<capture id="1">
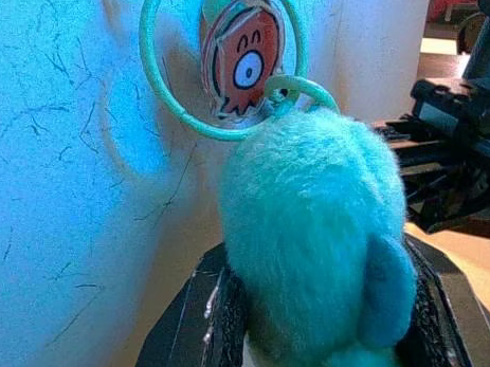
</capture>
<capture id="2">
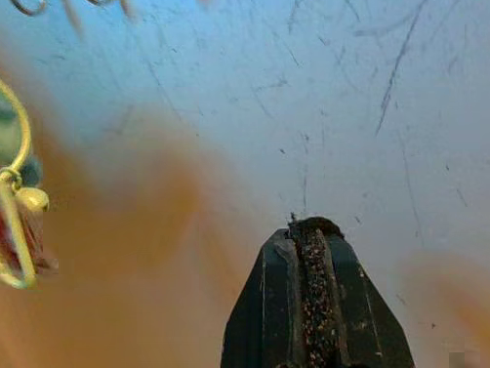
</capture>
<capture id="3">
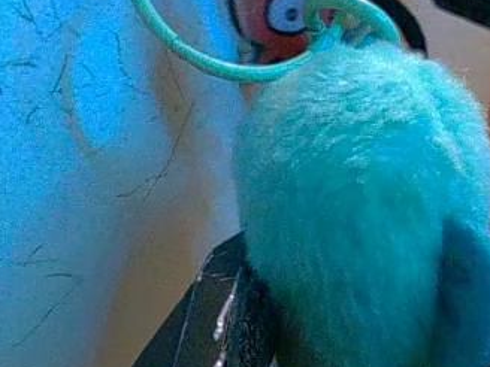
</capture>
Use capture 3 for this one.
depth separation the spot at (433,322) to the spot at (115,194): 0.056 meters
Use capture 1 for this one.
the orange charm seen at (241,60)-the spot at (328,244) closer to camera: the spot at (328,244)
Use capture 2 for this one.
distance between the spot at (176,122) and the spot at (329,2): 0.087 meters
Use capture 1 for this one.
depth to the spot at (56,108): 0.088 meters
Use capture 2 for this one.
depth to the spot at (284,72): 0.149 meters
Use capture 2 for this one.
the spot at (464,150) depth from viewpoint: 0.125 meters
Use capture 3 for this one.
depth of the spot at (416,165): 0.073 meters
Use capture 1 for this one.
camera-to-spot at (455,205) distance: 0.158 meters
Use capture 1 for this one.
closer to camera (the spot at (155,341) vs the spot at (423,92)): the spot at (155,341)
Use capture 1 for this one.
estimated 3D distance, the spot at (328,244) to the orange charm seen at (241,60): 0.061 meters
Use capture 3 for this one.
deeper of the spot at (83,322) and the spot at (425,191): the spot at (83,322)
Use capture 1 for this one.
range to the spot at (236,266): 0.083 meters
